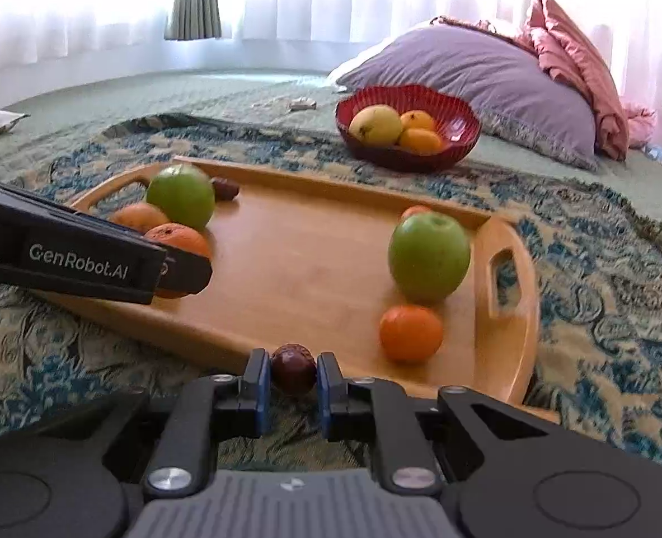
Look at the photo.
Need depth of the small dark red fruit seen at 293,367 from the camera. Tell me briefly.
Depth: 13.1cm.

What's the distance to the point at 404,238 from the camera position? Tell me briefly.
Roughly 26.8cm from the viewpoint.

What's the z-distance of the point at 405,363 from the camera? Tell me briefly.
Roughly 23.2cm.

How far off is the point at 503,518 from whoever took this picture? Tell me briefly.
Estimated at 4.7cm.

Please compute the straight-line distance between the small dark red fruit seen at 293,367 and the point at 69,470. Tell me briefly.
Around 8.5cm, point to point.

